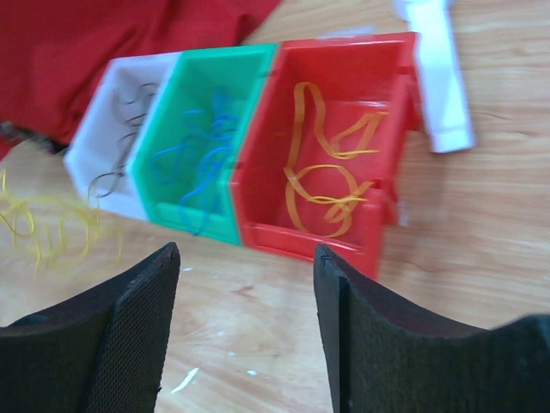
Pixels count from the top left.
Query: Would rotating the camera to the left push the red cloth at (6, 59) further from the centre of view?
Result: no
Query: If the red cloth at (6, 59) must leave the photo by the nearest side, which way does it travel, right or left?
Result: left
